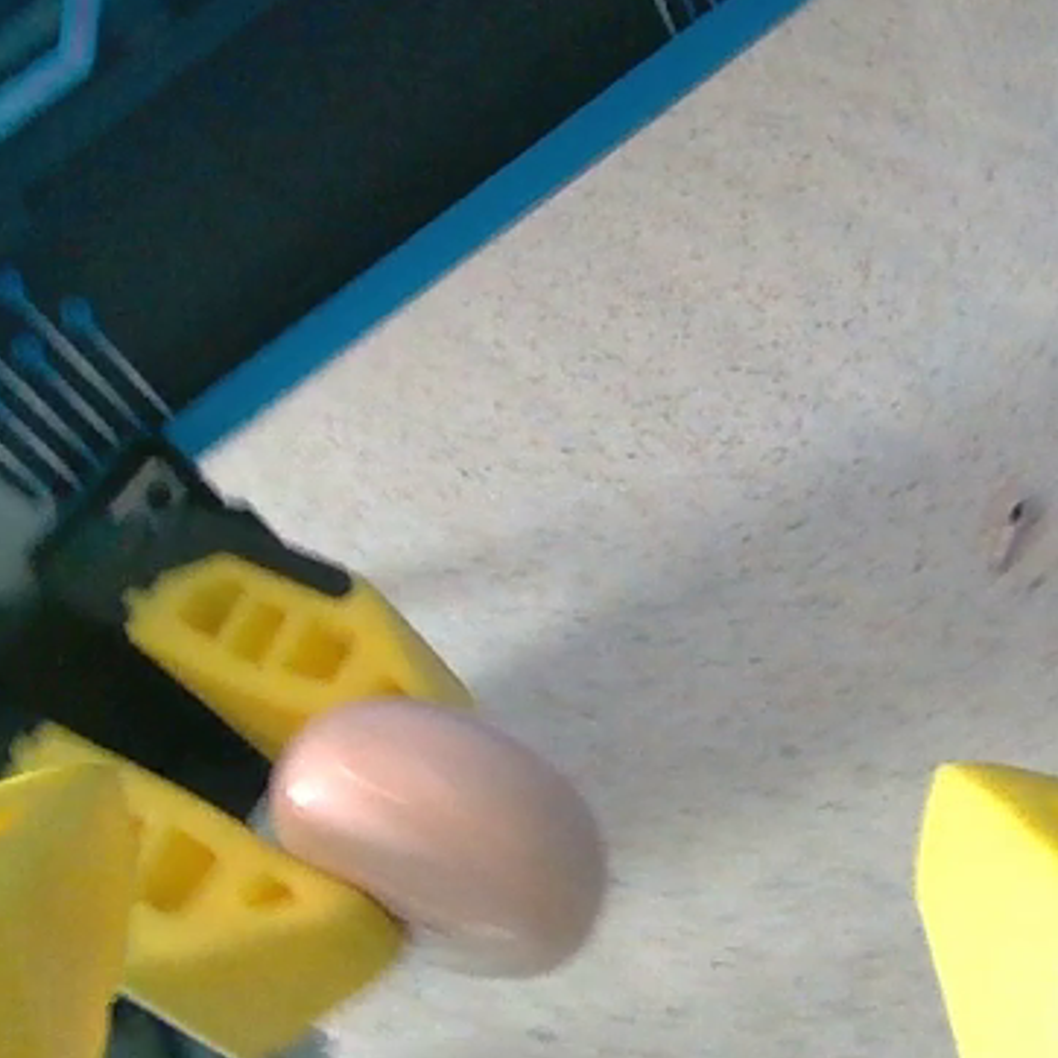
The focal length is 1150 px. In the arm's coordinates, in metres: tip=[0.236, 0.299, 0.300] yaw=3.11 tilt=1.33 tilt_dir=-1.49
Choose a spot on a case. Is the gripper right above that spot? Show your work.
Case: pixel (439, 831)
Going straight down, the gripper lands: below the picture
Error right in the picture ~ -0.031 m
Error up in the picture ~ 0.025 m
Picture right, in the arm's axes = (cos(yaw), sin(yaw)) = (cos(3.11), sin(3.11)) = (-1.000, 0.032)
Picture up, in the arm's axes = (-sin(yaw), cos(yaw)) = (-0.032, -1.000)
Move = error right * picture right + error up * picture up = -0.031 * (-1.000, 0.032) + 0.025 * (-0.032, -1.000) = (0.030, -0.026) m
Goal = tip + move = (0.236, 0.299) + (0.030, -0.026) = (0.266, 0.273) m
Length of the move = sqrt(0.030**2 + (-0.026)**2) = 0.040 m
Lined up (within 0.02 m)? 0.040 >= 0.02, so no
